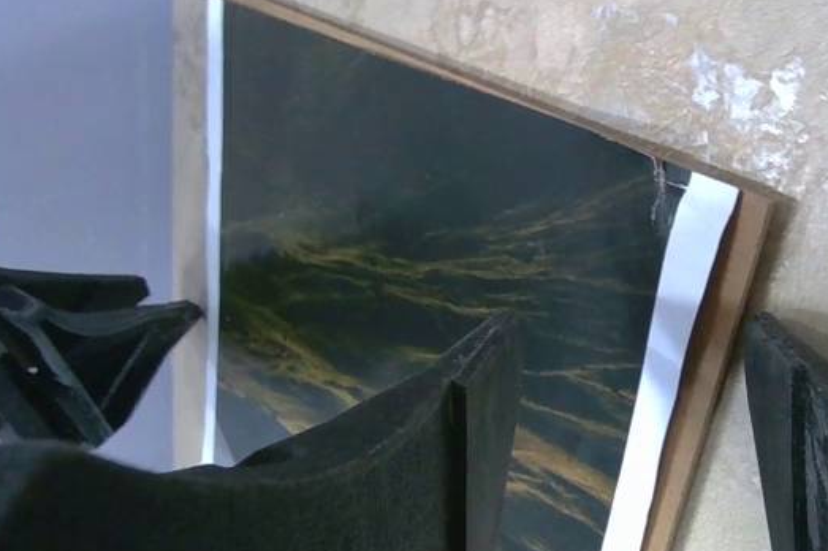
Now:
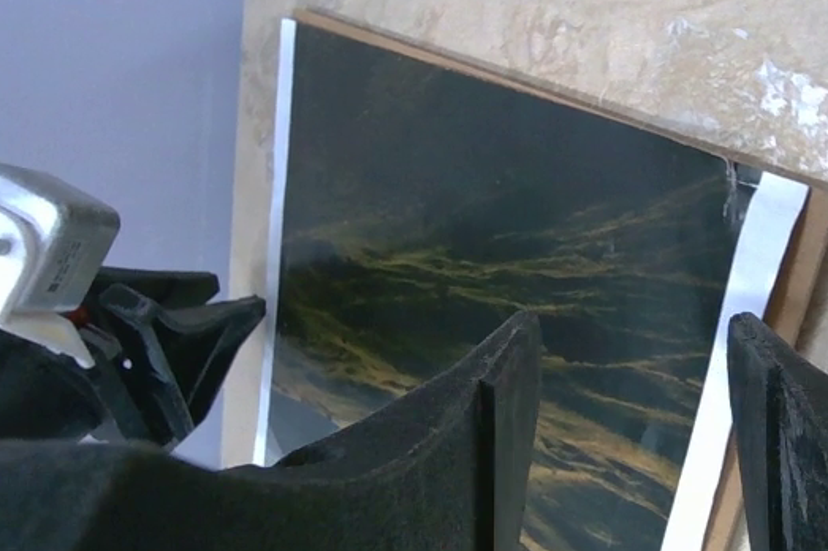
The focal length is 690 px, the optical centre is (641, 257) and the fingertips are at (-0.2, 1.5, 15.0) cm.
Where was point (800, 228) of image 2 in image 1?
[731, 233]
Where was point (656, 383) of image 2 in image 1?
[589, 393]
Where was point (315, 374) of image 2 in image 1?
[258, 371]
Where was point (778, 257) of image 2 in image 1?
[708, 263]
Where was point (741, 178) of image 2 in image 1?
[670, 178]
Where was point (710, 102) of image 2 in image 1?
[640, 93]
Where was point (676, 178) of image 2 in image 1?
[605, 176]
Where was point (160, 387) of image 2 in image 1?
[64, 390]
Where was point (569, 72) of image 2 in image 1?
[497, 58]
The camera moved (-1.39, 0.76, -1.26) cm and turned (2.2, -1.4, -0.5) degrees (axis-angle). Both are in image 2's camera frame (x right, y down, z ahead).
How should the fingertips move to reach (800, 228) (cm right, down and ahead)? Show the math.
Same point in image 1: (731, 233)
Lens distortion: small
Corrected for the turn = (731, 233) rotated by (-2.2, 1.4, 0.5) degrees = (748, 260)
Shift in x = 748 - 800 = -52 px
Pixels from centre = 748 - 641 = 107 px
Depth = (focal length · move right - pixels from centre · move ahead) / shift = (690 · (-1.39) - 107 · (-1.26)) / (-52) = (-959.1 - (-134.82)) / (-52) = -824.28 / (-52) = 15.9 cm
Right of the camera = (x - centre x) · depth / focal length = (800 - 641) · 15.9 / 690 = 3.7 cm
Down from the camera = (y - centre y) · depth / focal length = (228 - 257) · 15.9 / 690 = -0.7 cm
Offset = (right, down, depth) - fingertips = (3.7, -0.7, 15.9) - (-0.2, 1.5, 15.0) = (3.9, -2.2, 0.9) cm
Would closing now pinch that exact spot? no
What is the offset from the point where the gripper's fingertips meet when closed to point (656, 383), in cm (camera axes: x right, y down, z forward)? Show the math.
Same point in image 1: (589, 393)
Lens distortion: small
Corrected for the turn = (589, 393) rotated by (-2.2, 1.4, 0.5) degrees = (604, 420)
Shift in x = 604 - 656 = -52 px
Pixels from centre = 604 - 641 = -37 px
Depth = (focal length · move right - pixels from centre · move ahead) / shift = (690 · (-1.39) - (-37) · (-1.26)) / (-52) = (-959.1 - 46.62) / (-52) = -1005.72 / (-52) = 19.3 cm
Right of the camera = (x - centre x) · depth / focal length = (656 - 641) · 19.3 / 690 = 0.4 cm
Down from the camera = (y - centre y) · depth / focal length = (383 - 257) · 19.3 / 690 = 3.5 cm
Offset = (right, down, depth) - fingertips = (0.4, 3.5, 19.3) - (-0.2, 1.5, 15.0) = (0.6, 2.0, 4.3) cm
Would closing now pinch that exact spot? no
